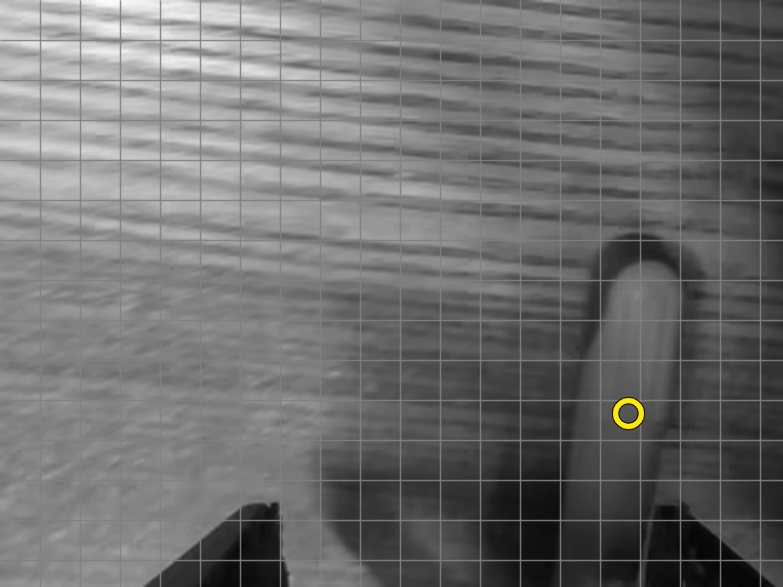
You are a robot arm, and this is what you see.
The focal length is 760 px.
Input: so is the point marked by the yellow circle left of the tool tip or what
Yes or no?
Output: no
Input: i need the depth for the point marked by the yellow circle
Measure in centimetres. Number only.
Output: 9
